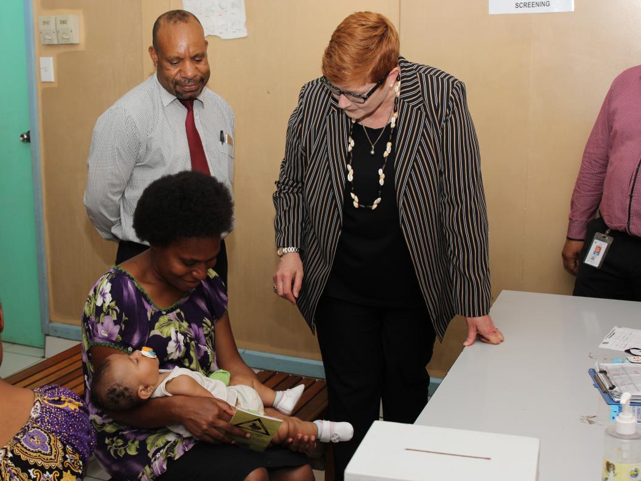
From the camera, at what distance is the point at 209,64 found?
12.8 feet

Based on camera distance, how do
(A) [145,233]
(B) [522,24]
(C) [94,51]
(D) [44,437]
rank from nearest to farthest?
(D) [44,437]
(A) [145,233]
(B) [522,24]
(C) [94,51]

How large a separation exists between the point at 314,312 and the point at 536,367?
744 mm

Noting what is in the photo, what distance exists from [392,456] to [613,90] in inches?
87.2

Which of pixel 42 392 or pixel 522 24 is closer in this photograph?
pixel 42 392

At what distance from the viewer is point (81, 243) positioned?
14.3 feet

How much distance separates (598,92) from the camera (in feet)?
10.2

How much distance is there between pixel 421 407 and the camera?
2.43m

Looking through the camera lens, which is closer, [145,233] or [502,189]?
[145,233]

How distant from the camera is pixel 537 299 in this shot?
8.65 feet

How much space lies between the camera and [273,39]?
12.0ft

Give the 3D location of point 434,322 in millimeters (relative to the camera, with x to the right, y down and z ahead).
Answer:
(358, 257, 2264)

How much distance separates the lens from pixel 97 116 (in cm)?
419

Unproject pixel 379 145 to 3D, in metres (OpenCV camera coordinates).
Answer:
(0.18, -0.29, 2.18)

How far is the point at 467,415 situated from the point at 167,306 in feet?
2.68

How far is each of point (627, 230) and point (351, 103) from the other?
1268mm

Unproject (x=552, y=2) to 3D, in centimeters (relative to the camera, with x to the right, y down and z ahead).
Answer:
(100, -103, 312)

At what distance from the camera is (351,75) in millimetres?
2001

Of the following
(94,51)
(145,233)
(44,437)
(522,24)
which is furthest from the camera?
(94,51)

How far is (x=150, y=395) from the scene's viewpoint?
1763mm

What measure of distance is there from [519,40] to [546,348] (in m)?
1.63

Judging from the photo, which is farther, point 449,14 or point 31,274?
point 31,274

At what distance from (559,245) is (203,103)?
1721 millimetres
